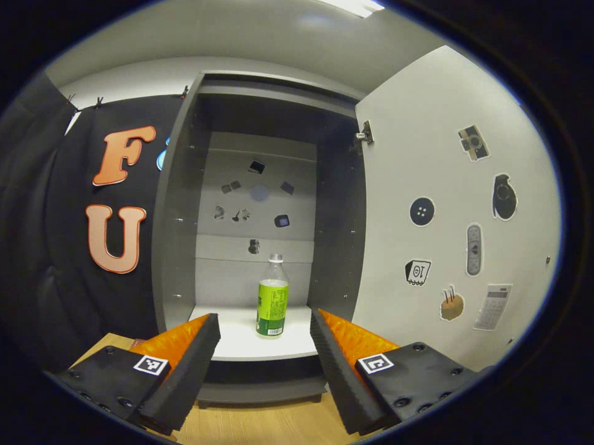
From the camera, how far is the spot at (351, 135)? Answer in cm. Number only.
44.9

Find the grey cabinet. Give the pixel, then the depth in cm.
(179, 204), 30.9 centimetres

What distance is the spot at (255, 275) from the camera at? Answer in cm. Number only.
53.4

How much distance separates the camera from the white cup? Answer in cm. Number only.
no white cup visible

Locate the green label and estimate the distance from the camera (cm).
(272, 305), 34.5 centimetres

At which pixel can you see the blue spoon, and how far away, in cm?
not visible

